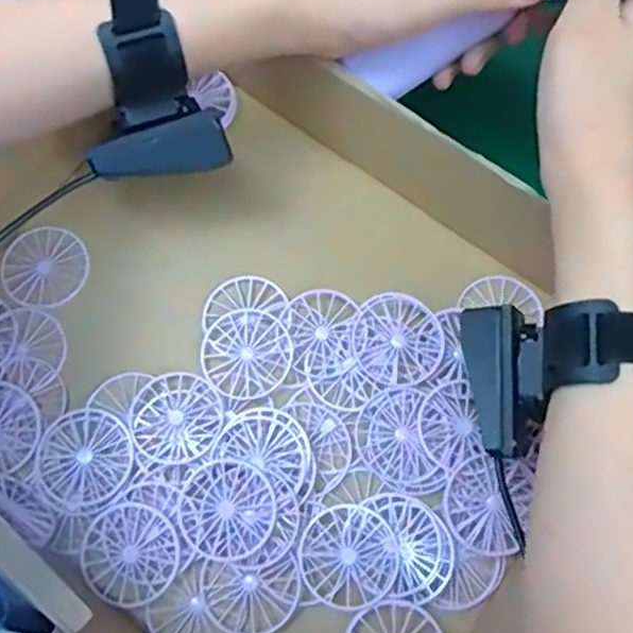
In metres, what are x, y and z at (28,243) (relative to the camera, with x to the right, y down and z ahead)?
(-0.171, -0.043, 0.409)

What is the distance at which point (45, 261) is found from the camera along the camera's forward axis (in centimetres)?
40.6

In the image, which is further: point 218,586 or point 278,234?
point 278,234

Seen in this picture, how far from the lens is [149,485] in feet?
1.191

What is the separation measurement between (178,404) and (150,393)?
17 mm

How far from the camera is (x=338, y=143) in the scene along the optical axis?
464 mm

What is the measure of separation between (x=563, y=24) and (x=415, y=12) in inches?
2.58

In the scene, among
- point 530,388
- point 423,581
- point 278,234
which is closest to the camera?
point 530,388

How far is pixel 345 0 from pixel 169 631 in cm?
31.9

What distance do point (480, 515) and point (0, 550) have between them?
0.756 feet

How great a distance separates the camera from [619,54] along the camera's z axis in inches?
11.35

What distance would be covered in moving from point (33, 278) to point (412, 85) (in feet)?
0.792

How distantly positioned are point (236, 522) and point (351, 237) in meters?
0.220

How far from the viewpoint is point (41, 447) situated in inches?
14.53

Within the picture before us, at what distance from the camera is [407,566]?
350mm

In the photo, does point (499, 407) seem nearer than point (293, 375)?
Yes

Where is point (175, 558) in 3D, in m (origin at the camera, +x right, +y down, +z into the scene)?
(-0.072, 0.124, 0.352)

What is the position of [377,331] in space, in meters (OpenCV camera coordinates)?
(0.035, 0.009, 0.390)

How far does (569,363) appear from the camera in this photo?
0.901 feet

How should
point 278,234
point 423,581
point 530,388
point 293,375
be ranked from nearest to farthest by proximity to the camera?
1. point 530,388
2. point 423,581
3. point 293,375
4. point 278,234

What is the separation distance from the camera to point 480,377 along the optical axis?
324mm

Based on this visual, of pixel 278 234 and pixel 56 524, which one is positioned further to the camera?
pixel 278 234

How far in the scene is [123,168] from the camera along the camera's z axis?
353 millimetres
